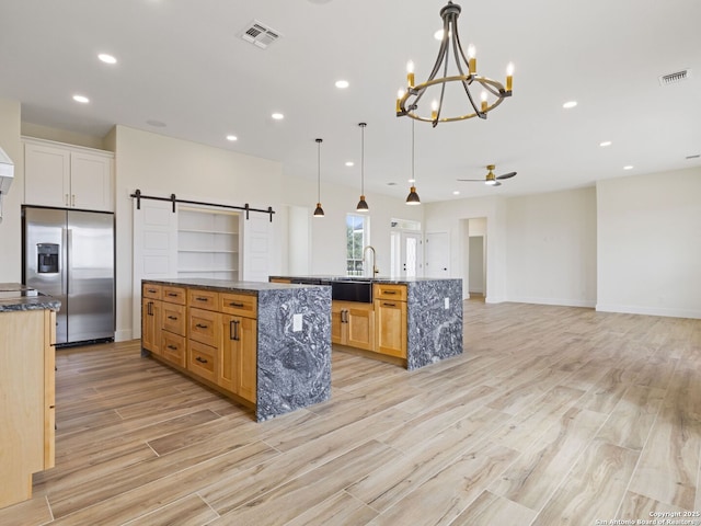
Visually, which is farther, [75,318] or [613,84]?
[75,318]

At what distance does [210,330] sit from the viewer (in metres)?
3.11

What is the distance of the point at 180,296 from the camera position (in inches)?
141

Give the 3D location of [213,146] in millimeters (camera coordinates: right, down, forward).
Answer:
(-2320, -1968, 6211)

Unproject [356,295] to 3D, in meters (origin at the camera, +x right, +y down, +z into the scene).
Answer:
(0.07, 0.38, 4.28)

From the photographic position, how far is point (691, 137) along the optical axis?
567 centimetres

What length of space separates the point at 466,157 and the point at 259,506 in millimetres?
6546

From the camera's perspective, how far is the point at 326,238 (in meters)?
9.01

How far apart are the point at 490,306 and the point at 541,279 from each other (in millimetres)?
1859

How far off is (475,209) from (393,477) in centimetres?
982

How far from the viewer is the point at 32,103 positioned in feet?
15.0

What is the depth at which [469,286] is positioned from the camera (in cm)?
1343

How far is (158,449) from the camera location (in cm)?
218

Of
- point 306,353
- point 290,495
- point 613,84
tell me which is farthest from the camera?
point 613,84

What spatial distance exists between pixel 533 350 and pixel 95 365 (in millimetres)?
5150

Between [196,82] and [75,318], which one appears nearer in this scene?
[196,82]

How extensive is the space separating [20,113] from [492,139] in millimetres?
6534

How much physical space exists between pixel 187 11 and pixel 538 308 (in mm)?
9051

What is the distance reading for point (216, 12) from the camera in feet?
9.53

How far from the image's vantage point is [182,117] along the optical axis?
499 centimetres

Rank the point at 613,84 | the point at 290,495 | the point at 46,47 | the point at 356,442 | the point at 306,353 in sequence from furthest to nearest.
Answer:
1. the point at 613,84
2. the point at 46,47
3. the point at 306,353
4. the point at 356,442
5. the point at 290,495

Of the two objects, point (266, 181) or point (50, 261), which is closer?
point (50, 261)

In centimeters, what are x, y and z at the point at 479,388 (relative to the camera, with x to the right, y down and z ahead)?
(114, 111, 327)
